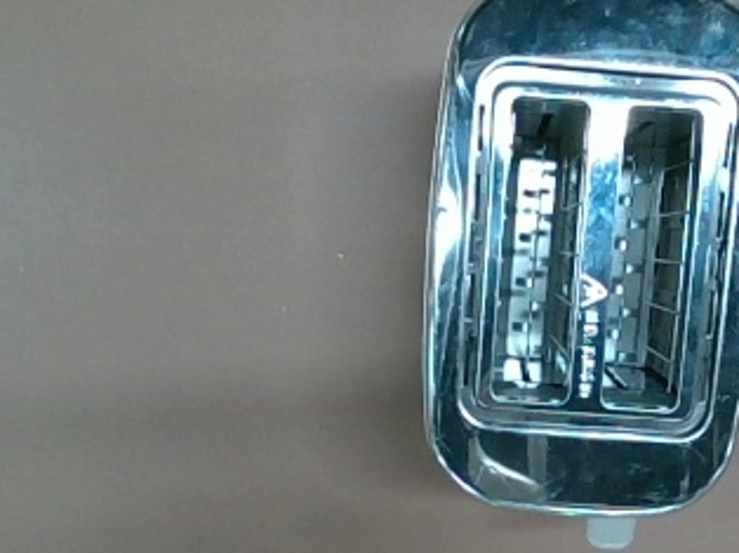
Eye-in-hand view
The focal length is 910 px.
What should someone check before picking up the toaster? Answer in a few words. That it's unplugged and cool
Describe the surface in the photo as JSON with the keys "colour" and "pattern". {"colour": "greyish brown", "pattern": "plain"}
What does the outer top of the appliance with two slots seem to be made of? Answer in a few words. Shiny, polished metal
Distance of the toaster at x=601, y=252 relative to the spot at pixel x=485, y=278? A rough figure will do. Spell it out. Five centimetres
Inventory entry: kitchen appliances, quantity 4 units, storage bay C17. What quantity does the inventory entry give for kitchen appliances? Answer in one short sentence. The entry lists 4 units.
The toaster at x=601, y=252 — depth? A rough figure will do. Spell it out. Forty-one centimetres
